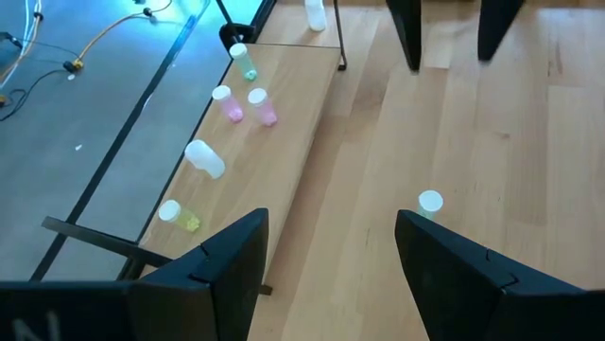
(1) Moving the yellowish bottle @ (175, 214) away from the photo's centre by pulling: which side is the puller on, right or left?
Solution: Left.
(2) With y measured downward from the top of the image, whose center has the lower y number, the yellowish bottle @ (175, 214) or the white bottle @ (200, 154)?
Solution: The white bottle.
